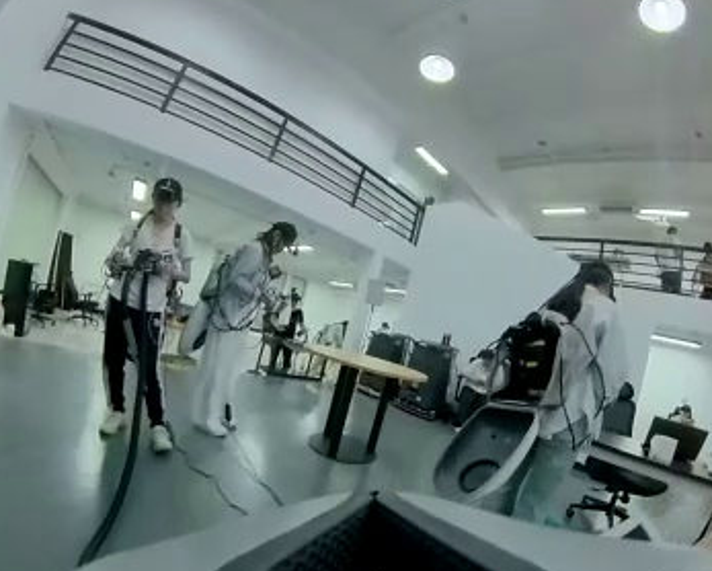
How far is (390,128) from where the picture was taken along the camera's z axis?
20.050ft

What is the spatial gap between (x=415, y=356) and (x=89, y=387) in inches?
155.52

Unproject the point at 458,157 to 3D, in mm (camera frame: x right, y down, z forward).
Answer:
(2390, -3123, 7136)

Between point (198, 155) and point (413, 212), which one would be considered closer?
point (198, 155)

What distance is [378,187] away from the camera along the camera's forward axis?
567.2 centimetres

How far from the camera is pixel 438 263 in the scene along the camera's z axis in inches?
220.20

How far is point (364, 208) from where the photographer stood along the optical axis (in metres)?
5.807

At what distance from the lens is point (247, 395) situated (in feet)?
10.355

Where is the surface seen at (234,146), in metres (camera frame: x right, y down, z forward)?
(-1.614, -1.901, 4.016)

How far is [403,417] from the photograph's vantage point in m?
3.867

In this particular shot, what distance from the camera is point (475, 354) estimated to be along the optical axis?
4.414 meters

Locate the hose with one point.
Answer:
(124,485)

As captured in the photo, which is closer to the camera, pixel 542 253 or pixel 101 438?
pixel 101 438

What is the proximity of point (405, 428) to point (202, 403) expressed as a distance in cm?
231.2

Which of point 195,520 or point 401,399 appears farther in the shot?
point 401,399

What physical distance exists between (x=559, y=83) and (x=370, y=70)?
344.9 cm

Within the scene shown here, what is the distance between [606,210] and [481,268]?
5.671 m

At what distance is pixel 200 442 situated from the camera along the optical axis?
1.755m
